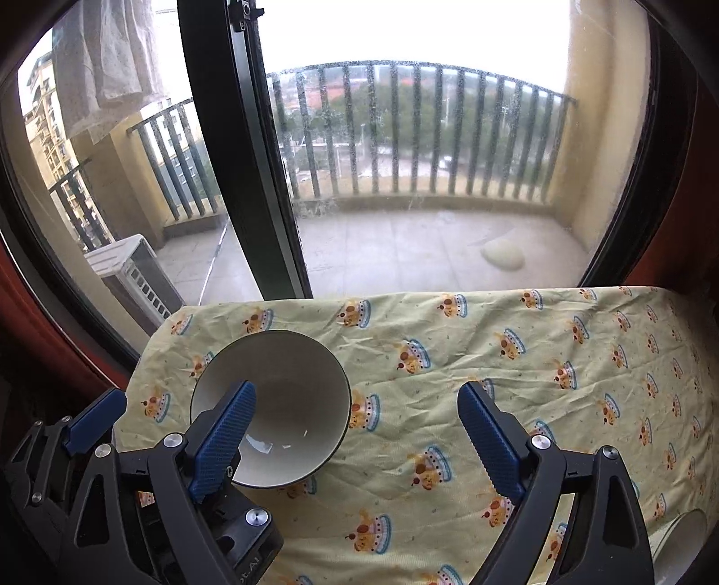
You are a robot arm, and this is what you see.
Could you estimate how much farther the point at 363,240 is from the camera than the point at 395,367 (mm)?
241

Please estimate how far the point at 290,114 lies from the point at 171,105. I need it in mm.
1817

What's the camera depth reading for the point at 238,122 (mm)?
266

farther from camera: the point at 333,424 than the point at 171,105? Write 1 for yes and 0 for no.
0

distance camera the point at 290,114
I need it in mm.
326

